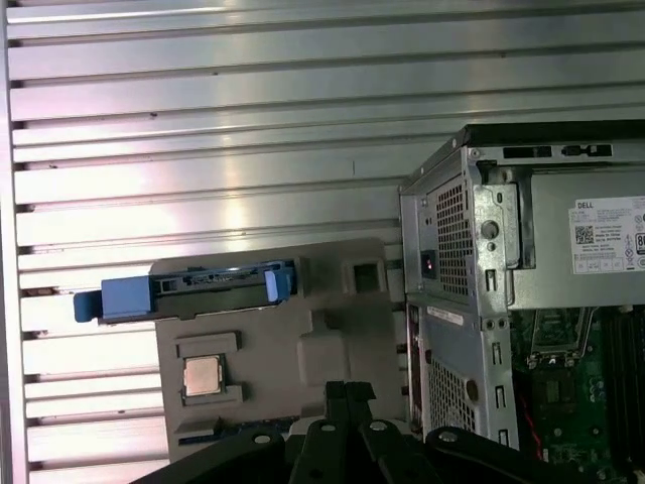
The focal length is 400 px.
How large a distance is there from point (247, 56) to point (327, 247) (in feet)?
0.659

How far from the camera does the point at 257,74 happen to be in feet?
1.267

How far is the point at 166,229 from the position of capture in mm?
378

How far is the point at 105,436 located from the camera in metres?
0.369

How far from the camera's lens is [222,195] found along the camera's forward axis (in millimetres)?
381

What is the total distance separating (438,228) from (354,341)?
0.133 m

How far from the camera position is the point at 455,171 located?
26.7 centimetres

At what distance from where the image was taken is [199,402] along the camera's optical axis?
1.163 feet

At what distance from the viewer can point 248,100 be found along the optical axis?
38.5 centimetres

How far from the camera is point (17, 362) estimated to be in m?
0.369

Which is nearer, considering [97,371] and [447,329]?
[447,329]

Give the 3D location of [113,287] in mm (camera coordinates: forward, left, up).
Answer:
(216, 113, -22)

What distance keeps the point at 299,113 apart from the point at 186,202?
13.8 cm

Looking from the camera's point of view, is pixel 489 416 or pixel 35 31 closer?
pixel 489 416

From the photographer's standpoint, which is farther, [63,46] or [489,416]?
[63,46]

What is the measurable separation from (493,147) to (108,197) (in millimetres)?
338

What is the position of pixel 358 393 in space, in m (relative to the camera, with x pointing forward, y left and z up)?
(0.148, -0.014, -0.054)

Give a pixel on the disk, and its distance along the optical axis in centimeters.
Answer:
(190,288), 22.2 centimeters
